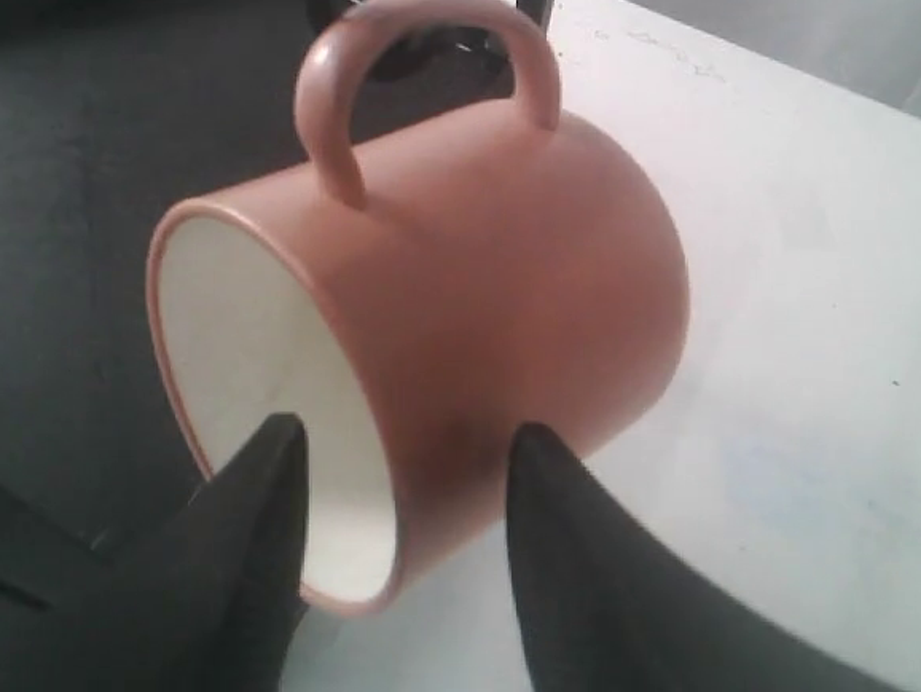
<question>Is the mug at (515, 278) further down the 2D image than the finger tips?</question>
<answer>no</answer>
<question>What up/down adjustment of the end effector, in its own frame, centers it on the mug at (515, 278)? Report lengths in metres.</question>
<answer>up 0.025</answer>
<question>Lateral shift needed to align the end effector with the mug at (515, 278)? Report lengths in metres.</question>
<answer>right 0.018</answer>
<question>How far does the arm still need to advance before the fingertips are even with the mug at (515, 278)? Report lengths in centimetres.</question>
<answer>2.3</answer>
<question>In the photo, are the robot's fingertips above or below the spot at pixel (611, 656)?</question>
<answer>above</answer>
